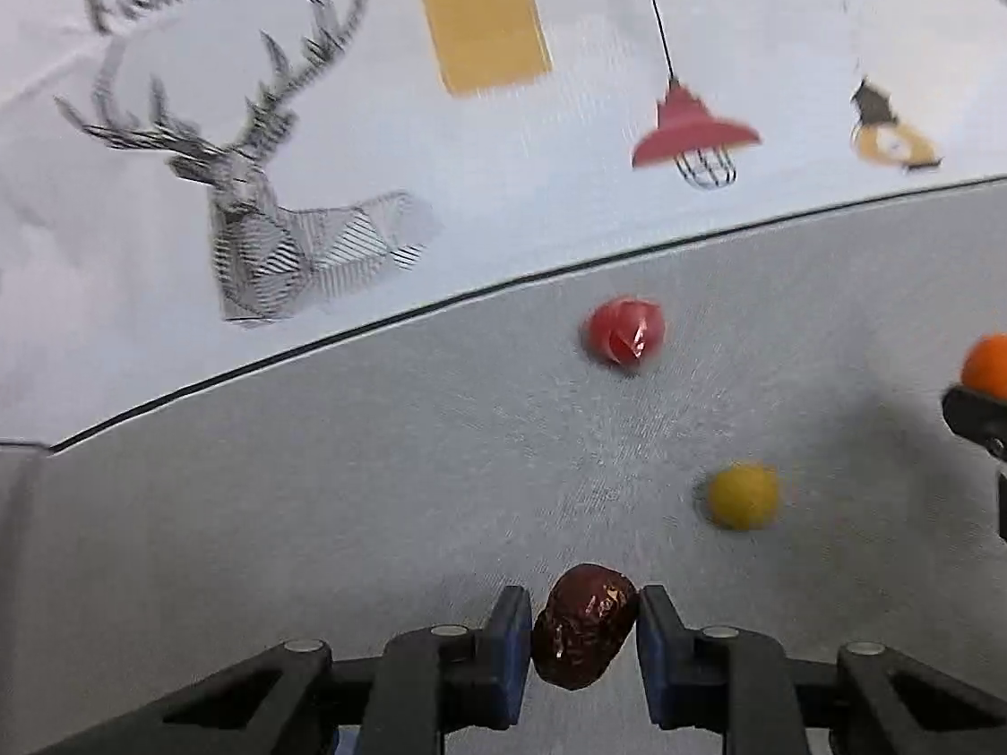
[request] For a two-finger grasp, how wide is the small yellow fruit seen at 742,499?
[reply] roughly 2.8 centimetres
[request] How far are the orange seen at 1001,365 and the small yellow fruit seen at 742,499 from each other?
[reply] About 11.0 centimetres.
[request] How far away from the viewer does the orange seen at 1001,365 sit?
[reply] Somewhere near 19.6 centimetres.
